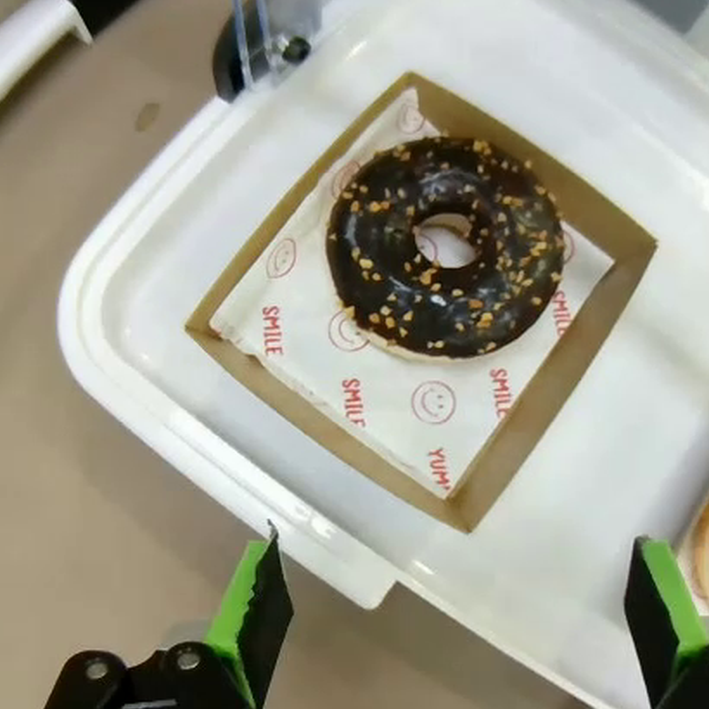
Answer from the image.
### Which is the smaller object in reality, the cardboard box at (x=621, y=237) or the donut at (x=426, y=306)? Return JSON.
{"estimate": "donut"}

### Which way along the image's horizontal axis does the donut need to go to meet the cardboard box at (x=621, y=237)? Reply with left or right. Return JSON.
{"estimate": "right"}

